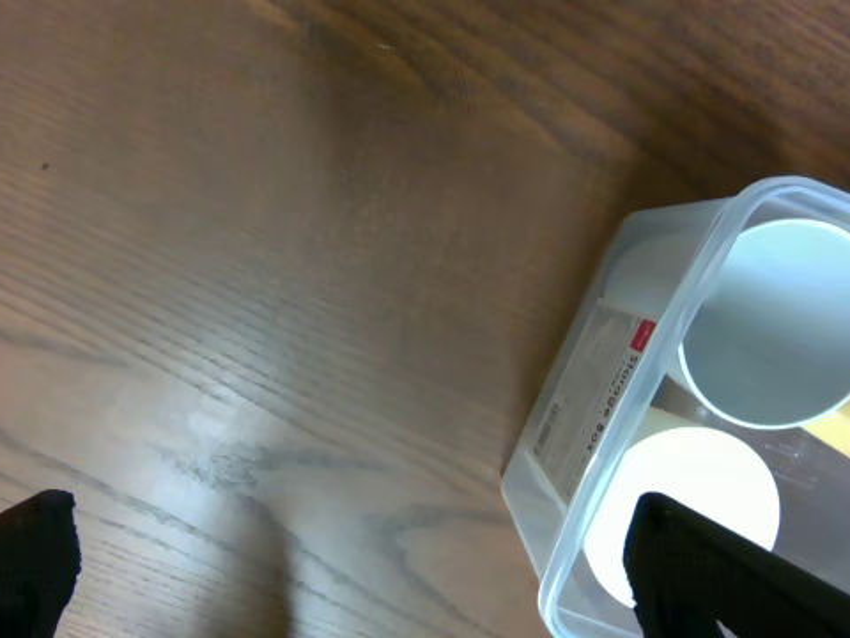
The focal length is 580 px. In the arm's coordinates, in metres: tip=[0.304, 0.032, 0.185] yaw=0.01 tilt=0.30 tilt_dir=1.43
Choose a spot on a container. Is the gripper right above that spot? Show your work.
Container: pixel (606, 371)
Going straight down, the gripper lands at: (325, 323)
Gap right in the picture: about 0.118 m
Gap up in the picture: about -0.011 m
Picture right, in the arm's axes = (cos(yaw), sin(yaw)) = (cos(0.01), sin(0.01)) = (1.000, 0.010)
Picture up, in the arm's axes = (-sin(yaw), cos(yaw)) = (-0.010, 1.000)
Move = gap right * picture right + gap up * picture up = 0.118 * (1.000, 0.010) + (-0.011) * (-0.010, 1.000) = (0.118, -0.010) m
New position = tip + move = (0.304, 0.032) + (0.118, -0.010) = (0.422, 0.022) m
Length of the move = sqrt(0.118^2 + (-0.010)^2) = 0.118 m
Lined up (within 0.02 m)? 0.118 >= 0.02, so no
